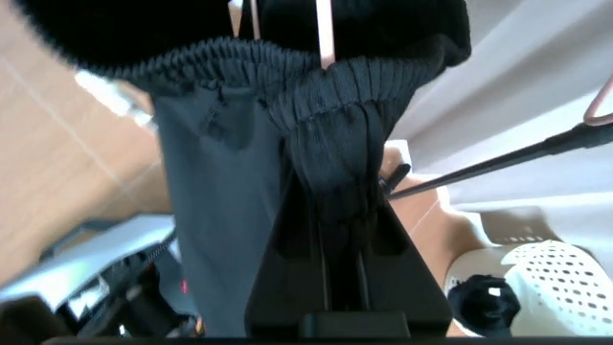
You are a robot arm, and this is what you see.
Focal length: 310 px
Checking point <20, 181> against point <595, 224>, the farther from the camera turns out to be point <20, 181>.
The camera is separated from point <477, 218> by 1.17 m.
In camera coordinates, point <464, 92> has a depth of 0.79 m.
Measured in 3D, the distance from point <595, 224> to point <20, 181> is 1.65 m.
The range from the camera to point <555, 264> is 0.99 m.
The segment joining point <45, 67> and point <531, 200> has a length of 1.60 m.
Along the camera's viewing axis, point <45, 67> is 1.06 m out.
